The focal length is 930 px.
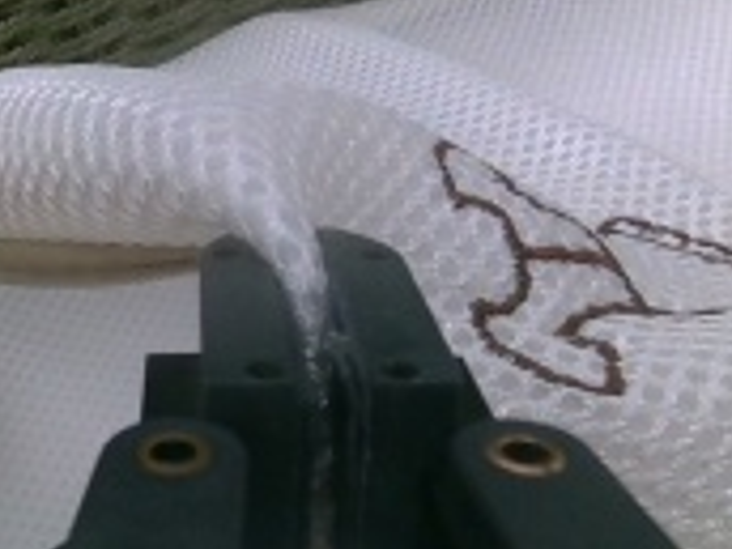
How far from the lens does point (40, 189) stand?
5.86 inches

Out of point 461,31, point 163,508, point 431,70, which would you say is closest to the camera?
point 163,508

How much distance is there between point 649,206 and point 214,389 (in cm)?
17.4

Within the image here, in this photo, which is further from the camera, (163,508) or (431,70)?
(431,70)

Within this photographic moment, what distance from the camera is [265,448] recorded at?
79 mm

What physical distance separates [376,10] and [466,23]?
0.031 metres

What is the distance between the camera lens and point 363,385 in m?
0.081

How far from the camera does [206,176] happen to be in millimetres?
122

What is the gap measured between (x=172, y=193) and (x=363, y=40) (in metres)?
0.165

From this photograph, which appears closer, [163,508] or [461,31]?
[163,508]

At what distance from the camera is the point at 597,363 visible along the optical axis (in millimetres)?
174

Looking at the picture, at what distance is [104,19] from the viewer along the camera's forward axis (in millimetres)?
275

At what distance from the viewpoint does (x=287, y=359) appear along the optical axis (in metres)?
0.082

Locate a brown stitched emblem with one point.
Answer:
(563, 270)

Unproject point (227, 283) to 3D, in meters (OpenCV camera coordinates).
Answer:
(-0.015, 0.001, 0.096)

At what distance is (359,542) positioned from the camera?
80 mm

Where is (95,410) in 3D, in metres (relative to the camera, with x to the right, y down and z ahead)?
(-0.062, 0.031, 0.206)
